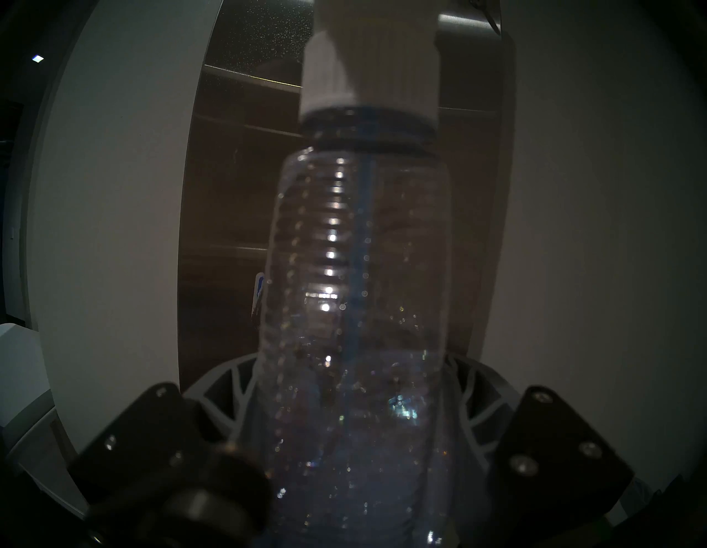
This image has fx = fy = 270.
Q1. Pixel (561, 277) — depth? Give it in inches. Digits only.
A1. 13.4

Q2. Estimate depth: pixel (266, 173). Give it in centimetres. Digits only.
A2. 23.9

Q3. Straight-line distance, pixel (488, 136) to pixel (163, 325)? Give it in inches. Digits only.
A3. 15.1

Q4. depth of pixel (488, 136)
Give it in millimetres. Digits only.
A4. 248

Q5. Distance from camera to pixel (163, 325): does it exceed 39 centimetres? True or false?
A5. False.

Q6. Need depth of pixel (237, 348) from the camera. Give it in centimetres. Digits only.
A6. 26.1

